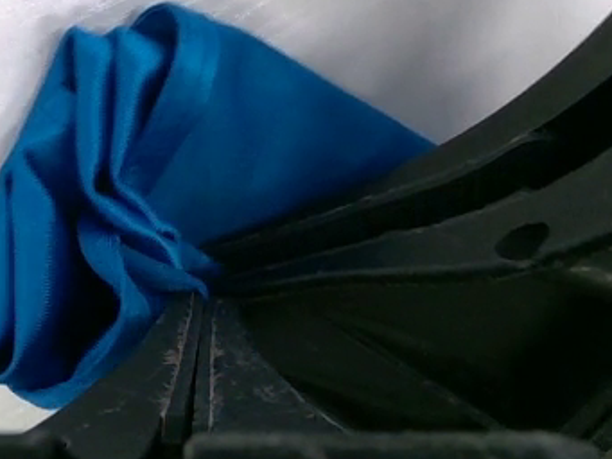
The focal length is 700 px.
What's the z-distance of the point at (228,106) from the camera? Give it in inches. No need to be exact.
6

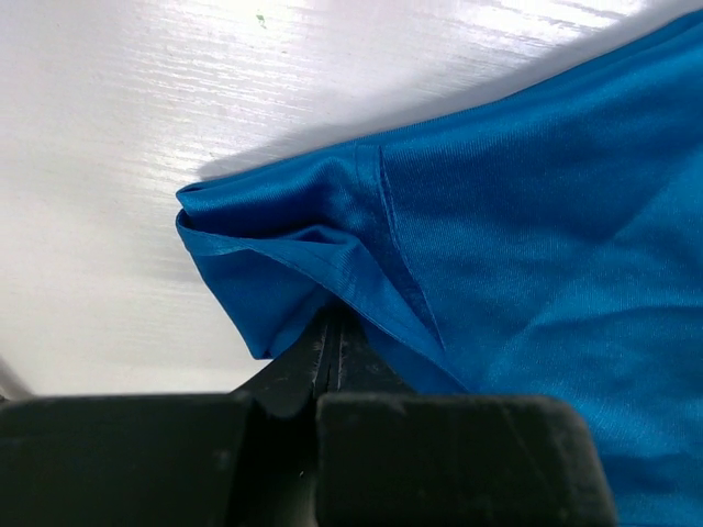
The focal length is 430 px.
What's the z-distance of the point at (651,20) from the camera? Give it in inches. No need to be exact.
4

